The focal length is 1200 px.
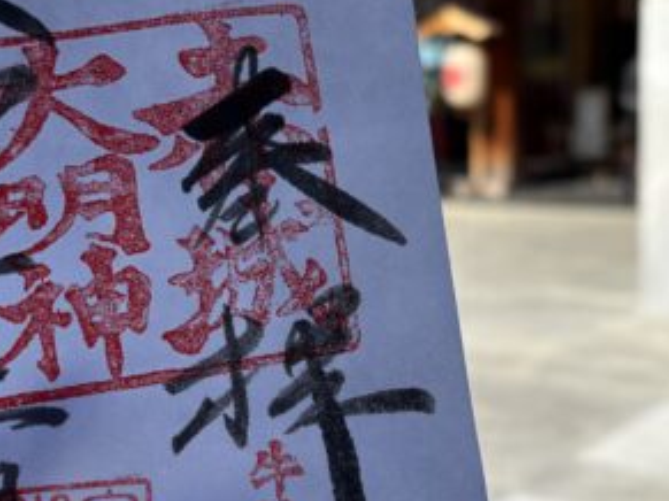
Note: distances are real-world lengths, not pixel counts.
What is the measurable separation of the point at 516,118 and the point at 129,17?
12.7 meters

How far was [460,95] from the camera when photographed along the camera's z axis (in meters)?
13.2

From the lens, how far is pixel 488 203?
43.8 ft

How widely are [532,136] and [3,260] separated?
14312 mm

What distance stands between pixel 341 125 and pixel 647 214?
6.64 meters

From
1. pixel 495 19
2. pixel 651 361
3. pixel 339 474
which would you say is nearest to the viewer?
pixel 339 474

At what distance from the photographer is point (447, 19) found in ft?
42.3

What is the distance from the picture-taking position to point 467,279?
8835 millimetres

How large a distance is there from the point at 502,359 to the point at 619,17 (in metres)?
8.66

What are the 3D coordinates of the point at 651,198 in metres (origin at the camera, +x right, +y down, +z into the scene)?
(2.00, -0.33, 7.44)

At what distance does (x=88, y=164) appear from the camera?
3.72 feet

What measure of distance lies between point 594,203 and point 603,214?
0.63m

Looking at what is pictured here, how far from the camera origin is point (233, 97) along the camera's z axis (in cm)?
114

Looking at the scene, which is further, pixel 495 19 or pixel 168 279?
pixel 495 19

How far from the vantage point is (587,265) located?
927 centimetres

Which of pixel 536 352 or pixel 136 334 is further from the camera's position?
pixel 536 352

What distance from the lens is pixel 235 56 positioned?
3.73 ft

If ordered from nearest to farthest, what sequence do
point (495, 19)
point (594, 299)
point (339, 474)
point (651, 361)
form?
point (339, 474), point (651, 361), point (594, 299), point (495, 19)

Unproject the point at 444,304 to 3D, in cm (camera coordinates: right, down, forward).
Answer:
(10, 5, 110)

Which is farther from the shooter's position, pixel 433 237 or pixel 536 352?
pixel 536 352

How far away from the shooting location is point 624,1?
1395cm

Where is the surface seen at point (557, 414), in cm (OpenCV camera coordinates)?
(99, 73, 529)

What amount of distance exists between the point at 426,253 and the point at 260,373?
185 millimetres
